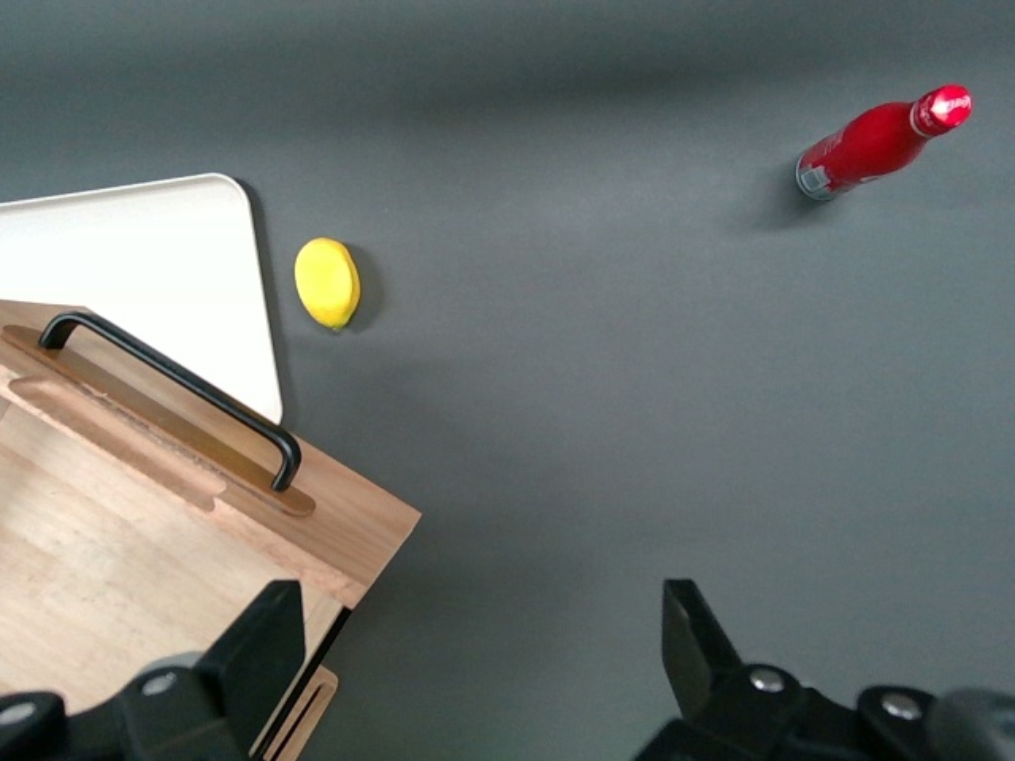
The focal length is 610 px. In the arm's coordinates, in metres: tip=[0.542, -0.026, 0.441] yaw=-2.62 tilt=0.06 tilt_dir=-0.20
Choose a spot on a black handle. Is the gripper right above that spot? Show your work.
Black handle: at (61, 325)
Going straight down, the gripper lands at: (528, 393)
Offset right in the image ≈ -0.258 m
Offset up in the image ≈ 0.075 m
Image right, in the arm's axes = (cos(yaw), sin(yaw)) = (cos(-2.62), sin(-2.62)) = (-0.867, -0.498)
Image up, in the arm's axes = (-sin(yaw), cos(yaw)) = (0.498, -0.867)
Move = offset right × image right + offset up × image up = -0.258 × (-0.867, -0.498) + 0.075 × (0.498, -0.867) = (0.261, 0.063) m
Goal = tip + move = (0.542, -0.026) + (0.261, 0.063) = (0.803, 0.037) m
Length of the move = √(0.261² + 0.063²) = 0.268 m
Lined up (within 0.02 m)? 0.268 ≥ 0.02, so no
